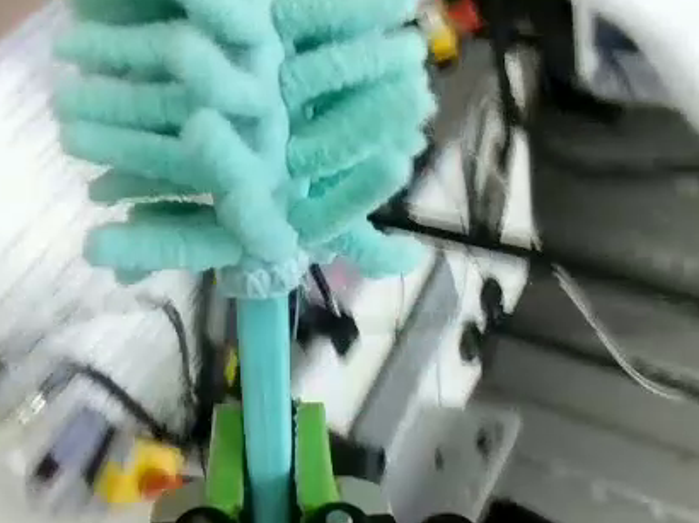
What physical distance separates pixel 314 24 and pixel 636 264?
3.175 m

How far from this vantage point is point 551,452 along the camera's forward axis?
96.54 inches

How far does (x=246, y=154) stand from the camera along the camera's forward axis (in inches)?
3.58

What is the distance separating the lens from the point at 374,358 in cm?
86.8

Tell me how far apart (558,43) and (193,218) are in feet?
7.873

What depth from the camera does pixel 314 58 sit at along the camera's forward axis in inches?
3.75

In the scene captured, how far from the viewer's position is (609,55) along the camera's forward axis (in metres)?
1.829

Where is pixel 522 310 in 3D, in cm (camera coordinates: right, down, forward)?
(85.4, 23.4, 296.9)

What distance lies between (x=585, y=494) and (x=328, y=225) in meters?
2.561

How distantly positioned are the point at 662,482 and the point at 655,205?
1.534m

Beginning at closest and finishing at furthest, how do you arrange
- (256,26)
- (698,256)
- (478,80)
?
(256,26), (478,80), (698,256)

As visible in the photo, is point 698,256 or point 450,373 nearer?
point 450,373

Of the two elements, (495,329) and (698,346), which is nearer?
(495,329)

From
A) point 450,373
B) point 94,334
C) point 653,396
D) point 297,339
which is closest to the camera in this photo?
point 94,334

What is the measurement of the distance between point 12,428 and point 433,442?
71.5 cm

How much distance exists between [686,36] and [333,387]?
0.612m

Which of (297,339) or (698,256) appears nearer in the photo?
(297,339)

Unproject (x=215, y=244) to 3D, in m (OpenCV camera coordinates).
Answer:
(-0.022, -0.003, 0.099)

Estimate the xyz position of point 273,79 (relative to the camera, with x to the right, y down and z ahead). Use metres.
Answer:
(-0.011, -0.028, 0.093)

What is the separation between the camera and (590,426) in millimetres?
2471

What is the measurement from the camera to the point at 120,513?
58.9 centimetres

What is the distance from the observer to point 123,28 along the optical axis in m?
0.086

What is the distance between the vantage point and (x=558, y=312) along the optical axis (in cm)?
288.5
